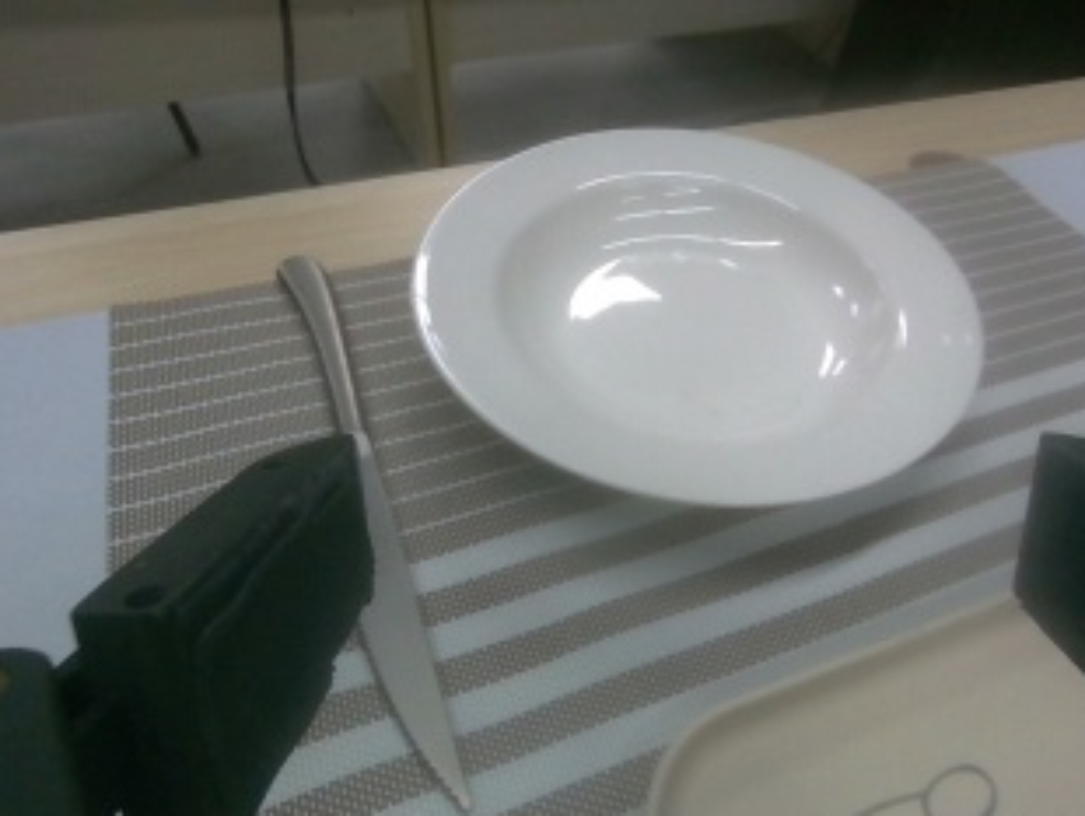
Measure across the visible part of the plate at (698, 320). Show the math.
Actual size ≈ 20.2 cm
Edges: (416, 261), (979, 374)
Apparent size = sqrt((979 - 416)^2 + (374 - 261)^2) = 574 px
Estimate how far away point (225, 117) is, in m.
1.618
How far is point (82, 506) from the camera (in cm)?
23.3
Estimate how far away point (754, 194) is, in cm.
33.6
